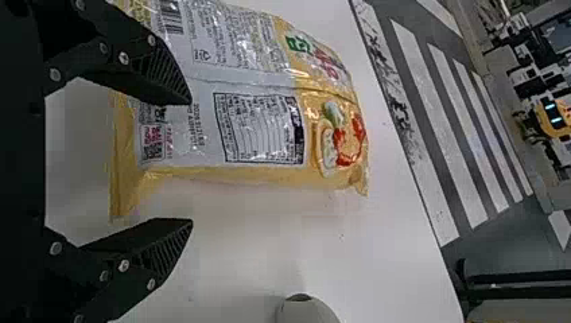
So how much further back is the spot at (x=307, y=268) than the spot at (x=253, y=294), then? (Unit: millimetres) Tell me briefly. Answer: The spot at (x=307, y=268) is farther by 41 millimeters.
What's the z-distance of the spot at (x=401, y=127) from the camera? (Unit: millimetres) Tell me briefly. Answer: Its depth is about 2314 millimeters.
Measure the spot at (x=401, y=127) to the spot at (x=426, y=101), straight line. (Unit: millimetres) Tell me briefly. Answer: That's roughly 819 millimeters.
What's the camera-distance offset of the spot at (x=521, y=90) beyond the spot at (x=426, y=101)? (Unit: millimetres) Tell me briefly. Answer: The spot at (x=521, y=90) is 4198 millimeters farther back.
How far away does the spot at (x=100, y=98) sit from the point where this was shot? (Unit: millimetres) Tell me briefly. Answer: About 198 millimeters from the camera.
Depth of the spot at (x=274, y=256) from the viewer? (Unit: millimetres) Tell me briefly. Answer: 243 millimeters, roughly.
